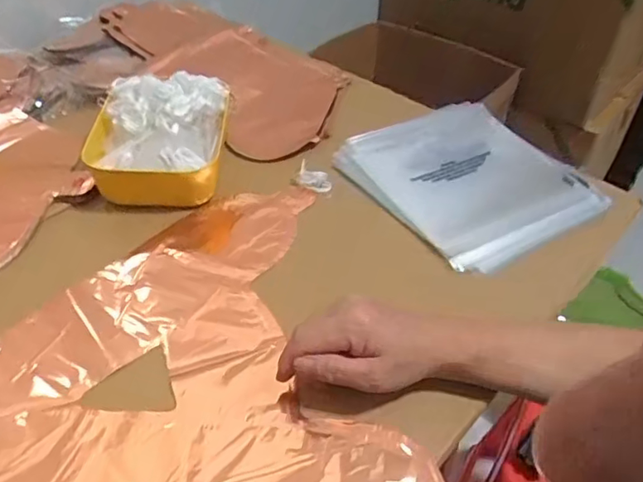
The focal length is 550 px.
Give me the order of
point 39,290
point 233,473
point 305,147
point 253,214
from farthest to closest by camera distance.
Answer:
point 305,147 > point 253,214 > point 39,290 > point 233,473

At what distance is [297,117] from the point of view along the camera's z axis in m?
0.735

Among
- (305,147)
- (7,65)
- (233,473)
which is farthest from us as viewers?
(7,65)

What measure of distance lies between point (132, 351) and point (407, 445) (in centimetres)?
23.4

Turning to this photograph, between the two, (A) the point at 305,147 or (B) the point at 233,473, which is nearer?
(B) the point at 233,473

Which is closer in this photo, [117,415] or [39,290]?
[117,415]

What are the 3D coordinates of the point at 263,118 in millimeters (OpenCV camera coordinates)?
(-76, -163, 726)

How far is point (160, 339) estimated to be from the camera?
1.534 ft

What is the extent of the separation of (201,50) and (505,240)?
0.471 m

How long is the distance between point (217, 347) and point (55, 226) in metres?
0.233

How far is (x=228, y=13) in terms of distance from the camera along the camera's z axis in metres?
0.892

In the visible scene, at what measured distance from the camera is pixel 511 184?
0.618 m

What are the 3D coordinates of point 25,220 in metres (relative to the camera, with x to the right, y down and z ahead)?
(-0.303, -0.021, 0.561)

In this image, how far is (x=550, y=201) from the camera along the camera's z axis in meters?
0.604

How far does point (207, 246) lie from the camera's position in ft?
1.820

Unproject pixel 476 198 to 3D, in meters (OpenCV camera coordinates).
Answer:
(0.170, -0.047, 0.605)

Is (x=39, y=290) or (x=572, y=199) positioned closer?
(x=39, y=290)

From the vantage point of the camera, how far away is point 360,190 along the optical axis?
605mm

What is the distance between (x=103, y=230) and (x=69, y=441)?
23.6cm

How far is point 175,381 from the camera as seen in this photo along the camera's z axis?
44.1 cm

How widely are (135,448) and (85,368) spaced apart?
90 mm

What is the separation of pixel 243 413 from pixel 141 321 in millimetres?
130

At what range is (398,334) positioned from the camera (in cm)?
40.2
